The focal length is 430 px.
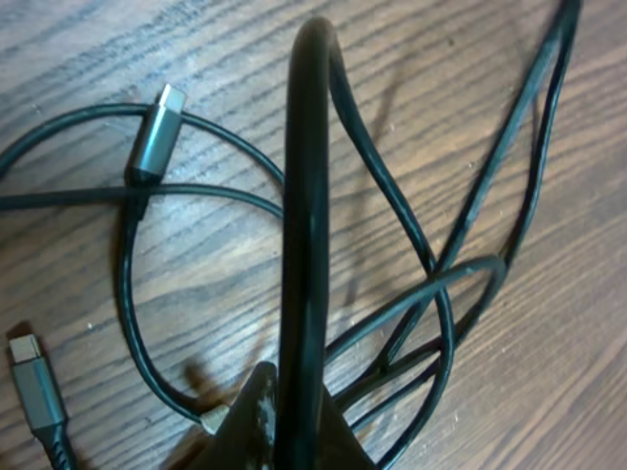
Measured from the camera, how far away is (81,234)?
0.13 m

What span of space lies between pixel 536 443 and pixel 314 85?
262 mm

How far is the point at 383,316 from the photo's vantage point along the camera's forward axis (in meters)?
0.18

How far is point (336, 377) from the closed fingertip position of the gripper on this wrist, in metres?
0.09

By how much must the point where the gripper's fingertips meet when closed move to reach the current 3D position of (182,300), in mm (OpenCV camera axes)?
(-41, -11, 53)

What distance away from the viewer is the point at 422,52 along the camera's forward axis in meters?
0.18

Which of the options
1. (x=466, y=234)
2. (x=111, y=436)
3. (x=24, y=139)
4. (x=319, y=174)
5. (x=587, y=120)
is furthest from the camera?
(x=587, y=120)

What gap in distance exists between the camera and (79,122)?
0.13m

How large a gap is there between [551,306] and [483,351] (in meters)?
0.05

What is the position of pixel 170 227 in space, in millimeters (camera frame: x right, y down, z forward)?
(-49, -2, 143)

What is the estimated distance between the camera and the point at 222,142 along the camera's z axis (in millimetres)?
148

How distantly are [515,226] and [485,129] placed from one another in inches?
2.06

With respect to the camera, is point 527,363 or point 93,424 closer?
point 93,424

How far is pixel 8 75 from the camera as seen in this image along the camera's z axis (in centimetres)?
11.8

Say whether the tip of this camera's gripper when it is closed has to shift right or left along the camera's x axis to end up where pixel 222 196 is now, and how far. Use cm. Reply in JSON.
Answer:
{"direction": "left", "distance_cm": 2.6}

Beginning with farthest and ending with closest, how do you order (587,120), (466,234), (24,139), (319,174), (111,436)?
(587,120) > (466,234) > (111,436) > (24,139) > (319,174)

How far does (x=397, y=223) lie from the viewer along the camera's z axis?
7.30 inches

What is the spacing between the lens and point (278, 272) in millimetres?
163

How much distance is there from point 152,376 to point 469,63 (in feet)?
0.60

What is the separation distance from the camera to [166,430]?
0.495 feet

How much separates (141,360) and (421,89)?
15.3 cm

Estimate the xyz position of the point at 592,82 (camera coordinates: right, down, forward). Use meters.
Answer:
(0.147, -0.081, 0.230)

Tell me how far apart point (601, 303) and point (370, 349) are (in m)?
0.16

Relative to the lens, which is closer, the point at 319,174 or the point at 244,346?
the point at 319,174

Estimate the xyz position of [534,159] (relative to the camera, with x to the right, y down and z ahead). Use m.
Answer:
(0.111, -0.038, 0.218)

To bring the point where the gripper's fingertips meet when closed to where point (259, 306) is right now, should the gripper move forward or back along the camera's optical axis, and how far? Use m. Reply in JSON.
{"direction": "forward", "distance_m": 0.066}

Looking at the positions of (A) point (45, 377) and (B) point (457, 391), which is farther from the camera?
(B) point (457, 391)
